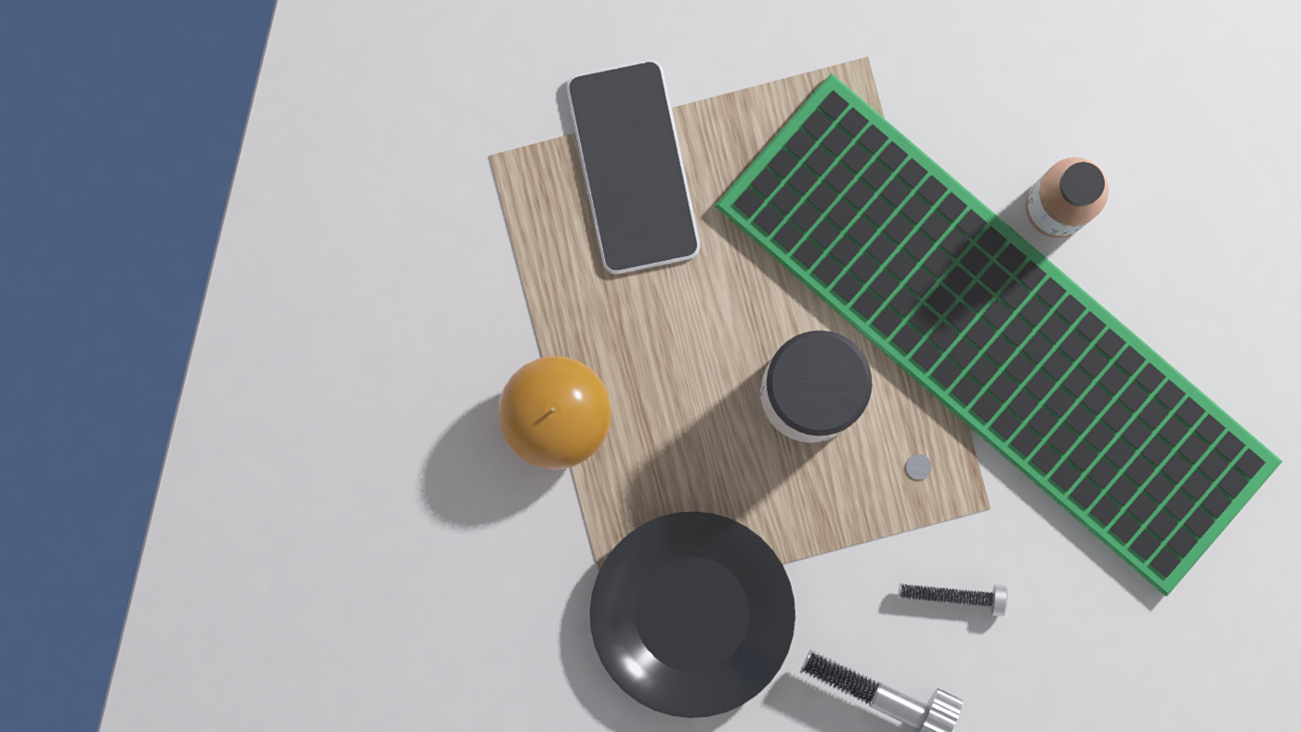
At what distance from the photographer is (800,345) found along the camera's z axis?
2.160m

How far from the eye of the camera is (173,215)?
3.111m

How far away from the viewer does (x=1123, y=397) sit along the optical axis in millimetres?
2252

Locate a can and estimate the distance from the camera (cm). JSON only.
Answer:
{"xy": [816, 386], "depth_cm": 215.8}

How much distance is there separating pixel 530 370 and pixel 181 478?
27.4cm

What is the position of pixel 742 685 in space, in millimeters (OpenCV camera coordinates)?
(66, 230, 2237)

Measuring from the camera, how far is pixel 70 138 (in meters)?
3.116

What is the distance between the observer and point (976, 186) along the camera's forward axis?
89.80 inches

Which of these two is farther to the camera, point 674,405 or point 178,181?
point 178,181

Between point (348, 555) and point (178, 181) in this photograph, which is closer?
point (348, 555)

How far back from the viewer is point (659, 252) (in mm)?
2266

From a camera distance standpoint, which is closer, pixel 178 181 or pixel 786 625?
pixel 786 625

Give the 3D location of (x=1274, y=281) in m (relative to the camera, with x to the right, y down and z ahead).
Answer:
(0.458, -0.062, 2.277)

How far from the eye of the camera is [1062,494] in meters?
2.250

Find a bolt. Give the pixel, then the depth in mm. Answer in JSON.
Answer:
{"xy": [887, 697], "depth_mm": 2221}

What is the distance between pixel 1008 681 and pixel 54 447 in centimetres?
120.7

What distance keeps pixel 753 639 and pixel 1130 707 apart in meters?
0.279

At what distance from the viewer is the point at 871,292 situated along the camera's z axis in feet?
7.413

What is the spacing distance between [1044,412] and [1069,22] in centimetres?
29.1
